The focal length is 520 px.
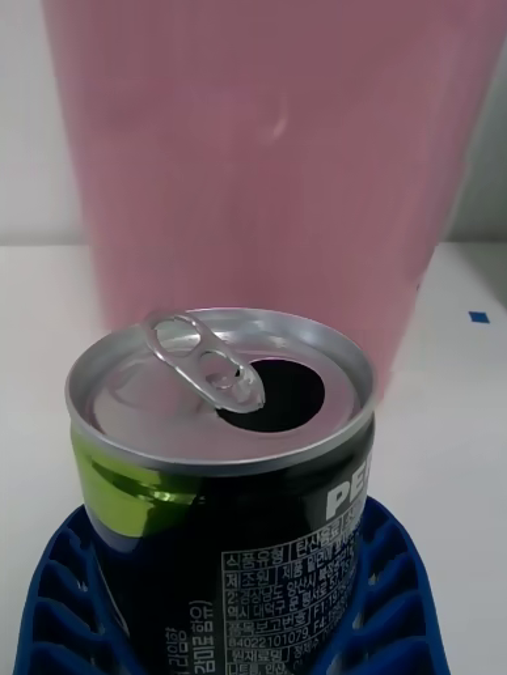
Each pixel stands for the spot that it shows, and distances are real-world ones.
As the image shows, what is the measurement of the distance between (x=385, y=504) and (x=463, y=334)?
0.138 meters

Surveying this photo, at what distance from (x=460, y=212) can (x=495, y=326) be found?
0.338 feet

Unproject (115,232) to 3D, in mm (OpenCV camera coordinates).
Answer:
(-48, -37, 176)

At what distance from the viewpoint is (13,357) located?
0.893ft

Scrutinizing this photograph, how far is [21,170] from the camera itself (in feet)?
1.060

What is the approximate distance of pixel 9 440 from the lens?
0.753 ft

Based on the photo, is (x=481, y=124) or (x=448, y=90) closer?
(x=448, y=90)

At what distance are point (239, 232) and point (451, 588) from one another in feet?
0.487

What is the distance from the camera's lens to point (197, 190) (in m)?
0.153

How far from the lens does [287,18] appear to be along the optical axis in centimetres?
12.3

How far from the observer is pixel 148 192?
6.25 inches

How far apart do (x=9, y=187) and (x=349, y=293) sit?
0.258 m

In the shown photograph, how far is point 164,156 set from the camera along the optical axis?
14.9 cm

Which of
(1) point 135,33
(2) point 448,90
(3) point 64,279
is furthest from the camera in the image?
(3) point 64,279

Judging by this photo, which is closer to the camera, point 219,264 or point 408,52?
point 408,52

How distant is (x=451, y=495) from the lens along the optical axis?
221mm

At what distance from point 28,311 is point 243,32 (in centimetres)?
23.0

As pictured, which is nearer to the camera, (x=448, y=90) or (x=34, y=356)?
(x=448, y=90)

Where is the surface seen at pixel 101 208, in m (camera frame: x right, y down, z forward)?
(-0.053, -0.045, 0.176)

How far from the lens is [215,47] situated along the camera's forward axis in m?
0.127

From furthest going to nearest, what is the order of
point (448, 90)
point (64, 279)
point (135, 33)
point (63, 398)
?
point (64, 279) > point (63, 398) > point (448, 90) > point (135, 33)

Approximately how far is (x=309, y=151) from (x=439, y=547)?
156mm

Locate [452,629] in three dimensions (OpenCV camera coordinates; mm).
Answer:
(68, 100, 177)
